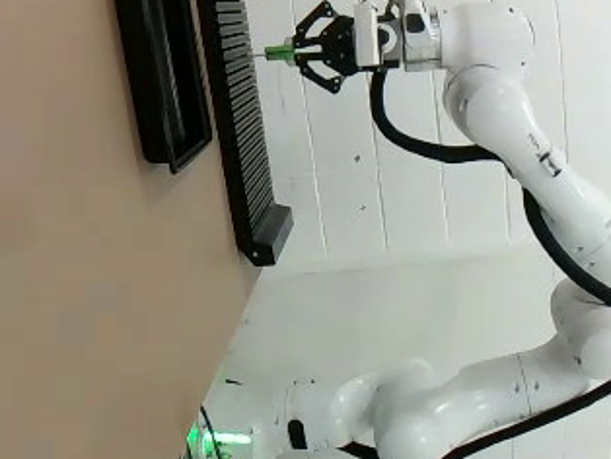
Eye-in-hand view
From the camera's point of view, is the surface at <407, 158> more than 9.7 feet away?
no
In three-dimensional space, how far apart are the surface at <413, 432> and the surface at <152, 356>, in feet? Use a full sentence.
From the surface at <413, 432> to the surface at <152, 356> it is 1.8 feet.
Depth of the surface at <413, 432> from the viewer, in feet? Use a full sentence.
The distance between the camera and the surface at <413, 432> comes out to 3.3 feet.
